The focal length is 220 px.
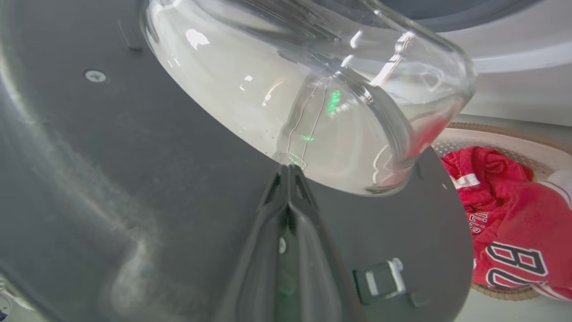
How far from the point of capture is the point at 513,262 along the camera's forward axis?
0.246m

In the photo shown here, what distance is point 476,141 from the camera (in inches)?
15.62

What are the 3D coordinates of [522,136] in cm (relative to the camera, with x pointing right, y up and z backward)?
(35.8, 3.4, -31.4)

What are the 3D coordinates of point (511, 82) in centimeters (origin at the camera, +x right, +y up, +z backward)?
(31.7, 10.7, -29.1)

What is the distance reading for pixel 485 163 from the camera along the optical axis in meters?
0.391

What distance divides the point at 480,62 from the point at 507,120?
0.141 meters

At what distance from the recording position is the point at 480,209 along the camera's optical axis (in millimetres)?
383

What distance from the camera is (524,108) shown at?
0.342 m

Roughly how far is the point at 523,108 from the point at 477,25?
0.666 ft

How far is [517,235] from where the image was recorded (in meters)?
0.249

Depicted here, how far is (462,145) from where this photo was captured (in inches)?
16.92

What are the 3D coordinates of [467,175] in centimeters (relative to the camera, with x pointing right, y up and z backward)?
(34.5, -3.2, -40.5)

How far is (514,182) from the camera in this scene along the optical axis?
36.1 cm

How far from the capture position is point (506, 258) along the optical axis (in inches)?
9.98
